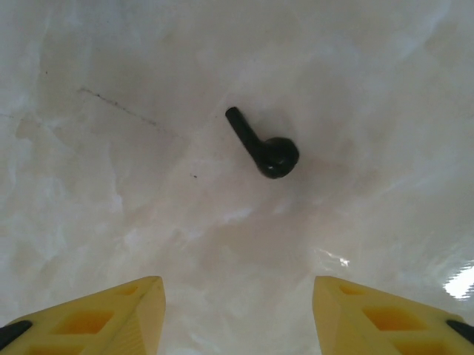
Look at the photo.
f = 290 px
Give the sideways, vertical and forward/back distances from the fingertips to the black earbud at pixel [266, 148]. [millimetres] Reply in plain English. 10 mm right, 37 mm up and 32 mm forward in the gripper frame.
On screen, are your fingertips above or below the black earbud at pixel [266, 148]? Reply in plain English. The fingertips appear below the black earbud at pixel [266, 148] in the picture.
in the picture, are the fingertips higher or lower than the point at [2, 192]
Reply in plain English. The fingertips are lower in the picture.
